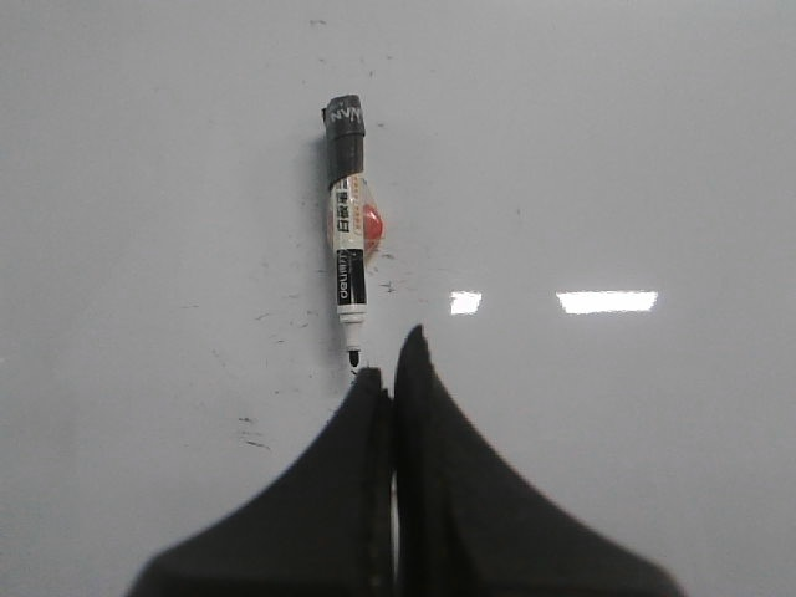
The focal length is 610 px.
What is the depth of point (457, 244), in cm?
33.3
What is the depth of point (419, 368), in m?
0.112
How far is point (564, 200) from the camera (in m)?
0.336
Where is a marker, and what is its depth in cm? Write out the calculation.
Pixel: (346, 238)
Edges: (328, 231), (364, 229)
Size in pixels = sqrt((364 - 328)^2 + (231 - 229)^2) = 36 px
Actual size ≈ 1.9 cm
Distance = focal length * actual size / size in pixels = 610 * 1.9 / 36 = 32.2 cm
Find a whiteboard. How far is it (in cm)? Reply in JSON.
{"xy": [622, 149], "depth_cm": 33.9}
